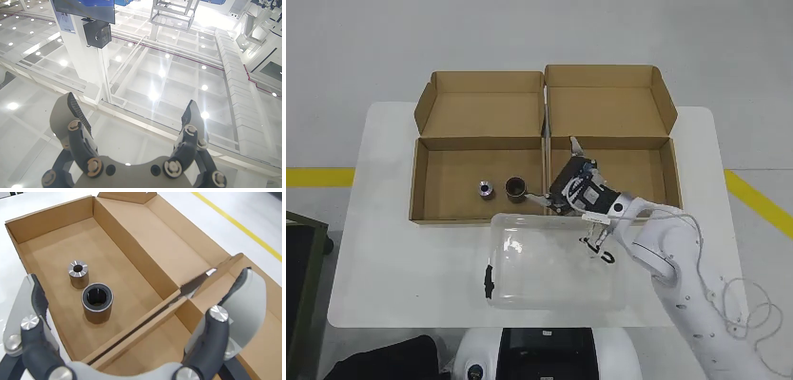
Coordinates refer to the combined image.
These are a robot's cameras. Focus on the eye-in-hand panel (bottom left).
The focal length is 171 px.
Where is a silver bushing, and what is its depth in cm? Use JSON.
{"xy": [78, 274], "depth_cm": 32.0}
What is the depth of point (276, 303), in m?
0.376
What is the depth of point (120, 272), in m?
0.389
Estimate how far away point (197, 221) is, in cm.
147.0
